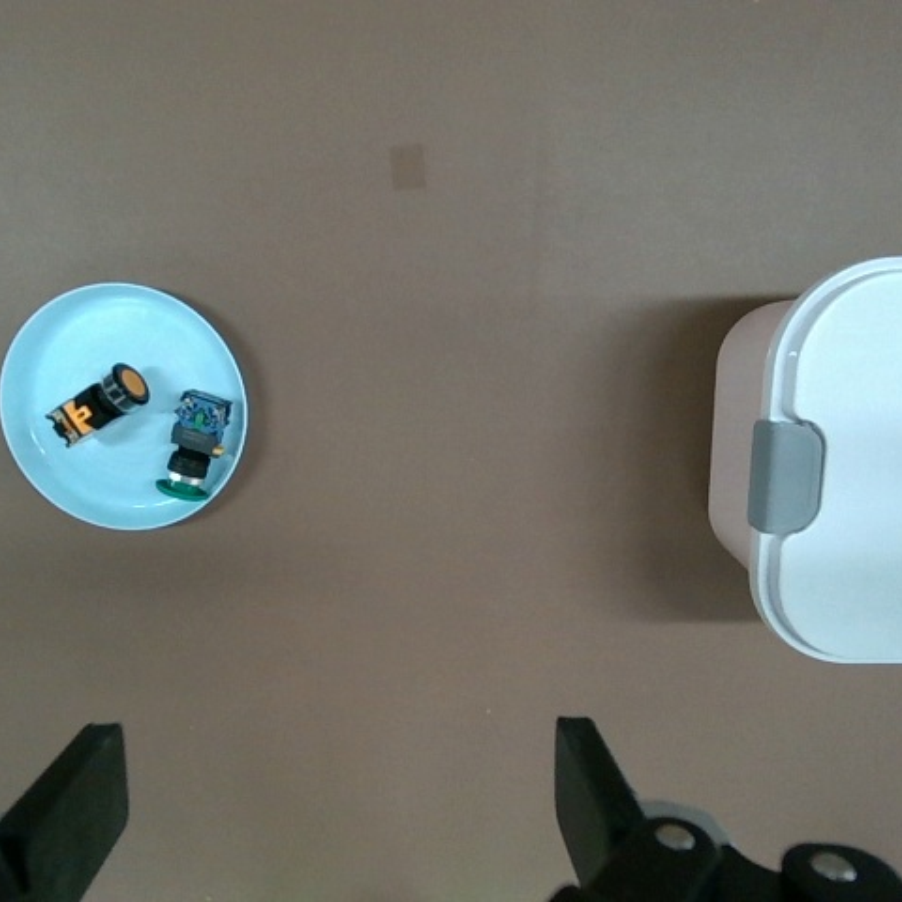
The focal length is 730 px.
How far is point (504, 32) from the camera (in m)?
0.50
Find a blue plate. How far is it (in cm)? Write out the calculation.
Location: (94, 327)
Endpoints: (123, 284), (123, 528)
Apparent size = 528 - 284 = 244 px
True size ≈ 18.4 cm
Distance = focal length × true size / apparent size = 730 × 18.4 / 244 = 55.0 cm
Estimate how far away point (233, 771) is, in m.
0.62
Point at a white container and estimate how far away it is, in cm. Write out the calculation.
Location: (850, 386)
Endpoints: (847, 269), (847, 662)
Apparent size = 662 - 269 = 393 px
True size ≈ 22.7 cm
Distance = focal length × true size / apparent size = 730 × 22.7 / 393 = 42.2 cm
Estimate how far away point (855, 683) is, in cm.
59.9
